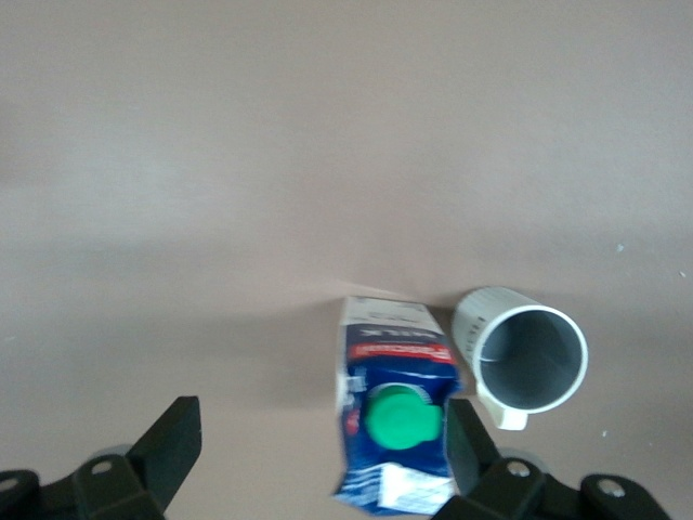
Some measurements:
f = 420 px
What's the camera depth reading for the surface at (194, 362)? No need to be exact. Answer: Roughly 16 inches
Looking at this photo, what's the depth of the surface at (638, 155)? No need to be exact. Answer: Roughly 15 inches
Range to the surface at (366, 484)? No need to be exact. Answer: Roughly 8 inches
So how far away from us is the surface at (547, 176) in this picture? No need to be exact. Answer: Roughly 15 inches
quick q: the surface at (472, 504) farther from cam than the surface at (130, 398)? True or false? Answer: False
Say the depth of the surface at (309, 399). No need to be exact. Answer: Roughly 16 inches
